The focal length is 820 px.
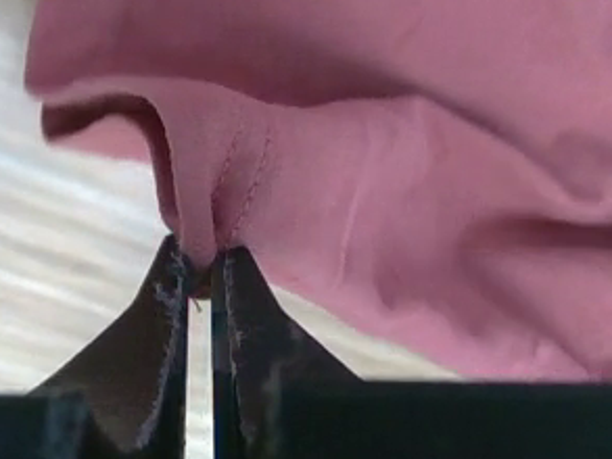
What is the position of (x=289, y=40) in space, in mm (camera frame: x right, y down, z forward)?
(-5, -51, 217)

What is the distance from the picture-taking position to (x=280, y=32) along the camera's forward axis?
8.45 inches

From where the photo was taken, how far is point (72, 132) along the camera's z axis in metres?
0.201

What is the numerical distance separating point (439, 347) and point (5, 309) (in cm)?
13.9

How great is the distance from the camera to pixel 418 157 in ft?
0.797

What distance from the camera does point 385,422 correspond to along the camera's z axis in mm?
35

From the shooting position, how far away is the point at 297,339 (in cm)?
9.8

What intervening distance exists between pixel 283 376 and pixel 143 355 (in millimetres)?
16

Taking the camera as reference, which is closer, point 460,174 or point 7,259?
point 7,259

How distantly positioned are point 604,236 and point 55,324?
0.608ft

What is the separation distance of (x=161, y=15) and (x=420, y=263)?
0.379 feet

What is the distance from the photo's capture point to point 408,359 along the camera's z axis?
31.4 centimetres

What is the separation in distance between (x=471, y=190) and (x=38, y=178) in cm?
13.1

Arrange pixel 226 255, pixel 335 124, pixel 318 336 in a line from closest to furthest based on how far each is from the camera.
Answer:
pixel 226 255 → pixel 335 124 → pixel 318 336

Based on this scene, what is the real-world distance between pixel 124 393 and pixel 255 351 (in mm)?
18

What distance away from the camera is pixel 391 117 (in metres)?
0.231

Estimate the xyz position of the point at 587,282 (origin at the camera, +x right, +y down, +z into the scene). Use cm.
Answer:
(9.2, 1.7, 28.2)

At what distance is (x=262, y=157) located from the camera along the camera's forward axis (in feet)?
0.676

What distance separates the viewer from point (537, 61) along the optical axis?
248 millimetres

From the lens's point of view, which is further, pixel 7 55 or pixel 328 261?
pixel 328 261

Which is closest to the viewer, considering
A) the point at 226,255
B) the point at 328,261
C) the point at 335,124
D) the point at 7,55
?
the point at 226,255

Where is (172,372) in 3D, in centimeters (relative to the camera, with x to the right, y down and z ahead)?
(-1.4, 1.5, 8.8)

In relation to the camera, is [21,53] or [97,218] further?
[97,218]
